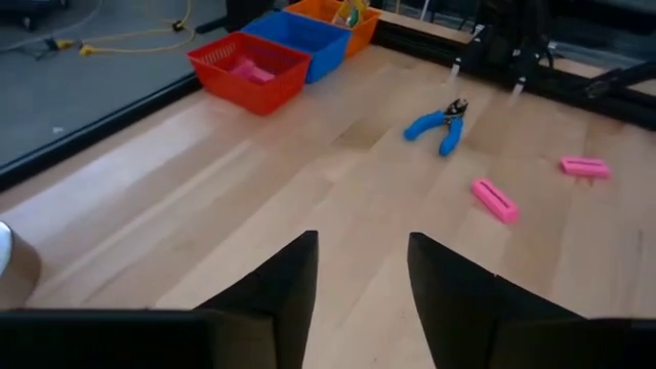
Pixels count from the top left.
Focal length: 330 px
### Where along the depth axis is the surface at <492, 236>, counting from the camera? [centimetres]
34.3 cm.

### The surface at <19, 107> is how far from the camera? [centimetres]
183.4 cm.

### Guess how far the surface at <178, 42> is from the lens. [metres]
2.450 m.

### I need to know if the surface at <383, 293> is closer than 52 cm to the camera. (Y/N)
Y.

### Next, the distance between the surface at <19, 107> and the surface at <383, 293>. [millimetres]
2418 mm.

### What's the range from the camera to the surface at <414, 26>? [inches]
28.4 in.

